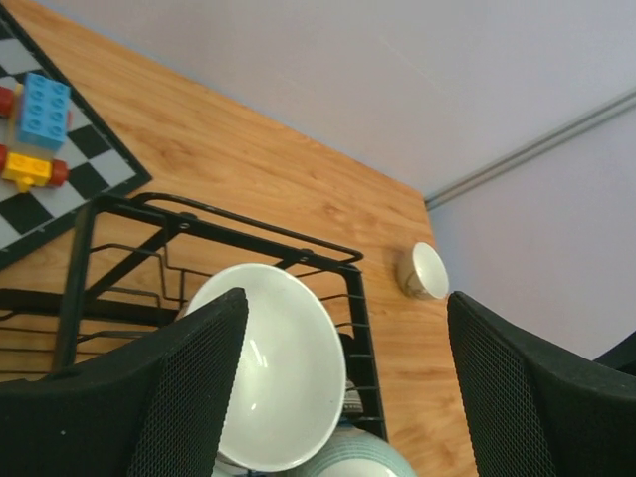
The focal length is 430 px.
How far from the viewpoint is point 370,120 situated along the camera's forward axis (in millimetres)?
811

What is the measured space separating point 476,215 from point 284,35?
643 millimetres

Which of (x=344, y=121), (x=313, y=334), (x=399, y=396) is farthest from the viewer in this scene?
(x=344, y=121)

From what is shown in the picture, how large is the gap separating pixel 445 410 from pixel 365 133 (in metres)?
0.554

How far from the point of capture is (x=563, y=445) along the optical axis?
0.212 ft

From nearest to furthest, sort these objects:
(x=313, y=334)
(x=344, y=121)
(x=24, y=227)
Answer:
(x=313, y=334) → (x=24, y=227) → (x=344, y=121)

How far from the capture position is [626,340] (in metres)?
0.280

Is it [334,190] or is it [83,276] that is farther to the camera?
[334,190]

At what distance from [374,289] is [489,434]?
69.1 cm

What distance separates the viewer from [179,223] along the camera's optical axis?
0.263m

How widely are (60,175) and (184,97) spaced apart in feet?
0.878

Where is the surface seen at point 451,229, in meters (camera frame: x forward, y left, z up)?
(1.070, -0.339, 0.023)

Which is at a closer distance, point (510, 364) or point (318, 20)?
point (510, 364)

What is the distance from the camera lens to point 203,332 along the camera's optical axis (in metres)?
0.107

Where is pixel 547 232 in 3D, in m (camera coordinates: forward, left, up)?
(0.900, -0.501, 0.013)

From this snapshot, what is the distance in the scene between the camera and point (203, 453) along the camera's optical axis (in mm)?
107

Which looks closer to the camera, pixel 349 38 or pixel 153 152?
pixel 153 152

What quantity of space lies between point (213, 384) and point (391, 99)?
0.729 meters

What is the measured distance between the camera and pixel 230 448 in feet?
0.692

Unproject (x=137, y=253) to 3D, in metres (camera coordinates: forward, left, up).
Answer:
(0.303, 0.123, -0.010)

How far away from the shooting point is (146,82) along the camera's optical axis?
0.605 meters

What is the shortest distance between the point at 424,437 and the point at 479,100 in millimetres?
619

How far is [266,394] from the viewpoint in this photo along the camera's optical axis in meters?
0.267
